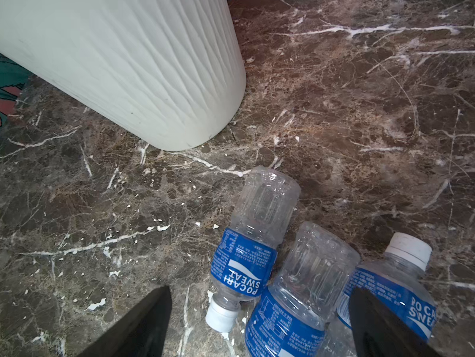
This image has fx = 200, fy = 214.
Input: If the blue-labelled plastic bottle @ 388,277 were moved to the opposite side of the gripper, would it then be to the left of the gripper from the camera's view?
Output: yes
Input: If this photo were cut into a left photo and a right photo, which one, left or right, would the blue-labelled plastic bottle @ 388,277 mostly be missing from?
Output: left
